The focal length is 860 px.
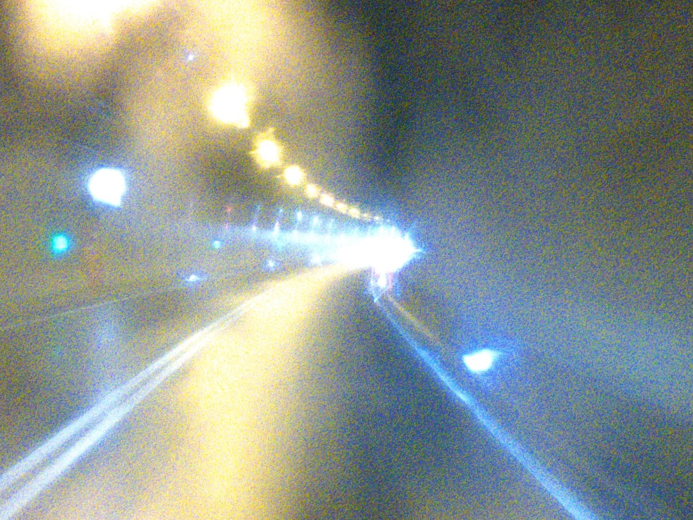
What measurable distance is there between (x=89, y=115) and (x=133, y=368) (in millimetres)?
14263

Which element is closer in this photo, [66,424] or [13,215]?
[66,424]

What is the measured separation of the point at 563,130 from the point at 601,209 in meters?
1.83

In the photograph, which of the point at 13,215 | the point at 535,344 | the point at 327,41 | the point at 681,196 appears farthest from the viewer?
the point at 13,215

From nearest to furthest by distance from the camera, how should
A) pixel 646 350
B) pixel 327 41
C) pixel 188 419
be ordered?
pixel 188 419 → pixel 646 350 → pixel 327 41

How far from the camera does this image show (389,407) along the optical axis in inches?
333

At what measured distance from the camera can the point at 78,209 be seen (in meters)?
24.6

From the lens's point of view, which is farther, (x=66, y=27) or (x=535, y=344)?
(x=66, y=27)

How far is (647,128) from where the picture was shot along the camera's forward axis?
344 inches

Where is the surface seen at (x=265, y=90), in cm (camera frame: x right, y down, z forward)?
(-199, -394, 2094)

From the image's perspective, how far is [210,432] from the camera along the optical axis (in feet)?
23.1

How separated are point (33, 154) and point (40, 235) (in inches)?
83.3

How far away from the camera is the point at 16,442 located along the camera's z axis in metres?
6.26

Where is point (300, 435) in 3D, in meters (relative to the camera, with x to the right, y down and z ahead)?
(-0.39, 1.40, 7.24)

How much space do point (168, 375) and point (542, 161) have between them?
6232 mm

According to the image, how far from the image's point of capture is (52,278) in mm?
22075

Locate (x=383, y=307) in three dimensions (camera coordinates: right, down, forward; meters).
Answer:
(0.96, 1.18, 22.38)

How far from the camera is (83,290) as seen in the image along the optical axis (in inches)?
941

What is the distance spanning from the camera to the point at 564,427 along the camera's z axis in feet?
22.2

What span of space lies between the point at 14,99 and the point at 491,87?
10293 mm

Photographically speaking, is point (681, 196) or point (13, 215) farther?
point (13, 215)

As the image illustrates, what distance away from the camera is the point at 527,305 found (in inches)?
528

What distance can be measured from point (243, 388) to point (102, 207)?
1944 centimetres
